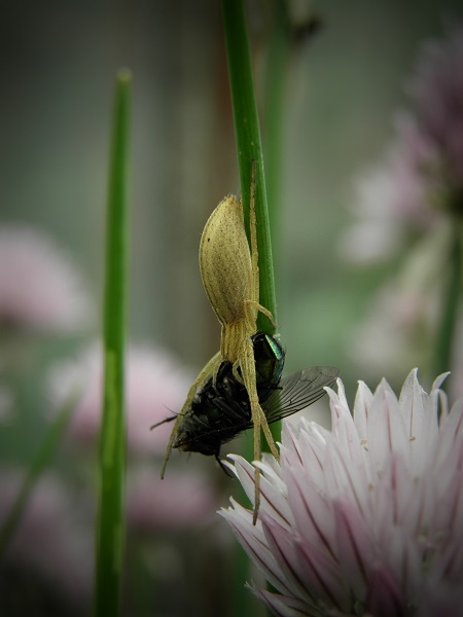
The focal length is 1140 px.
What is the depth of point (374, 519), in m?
0.061
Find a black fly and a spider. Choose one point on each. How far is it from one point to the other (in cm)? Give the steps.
Black fly: pixel (235, 404), depth ≈ 7.0 cm
Spider: pixel (233, 307), depth ≈ 7.0 cm
Difference across the image ≈ 0.6 cm
Depth difference = 7.0 - 7.0 = 0.0 cm
Total distance = sqrt(difference across the image^2 + depth difference^2) = sqrt(0.6^2 + 0.0^2) = 0.6 cm
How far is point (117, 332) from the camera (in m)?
0.071
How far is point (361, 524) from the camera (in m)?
0.061
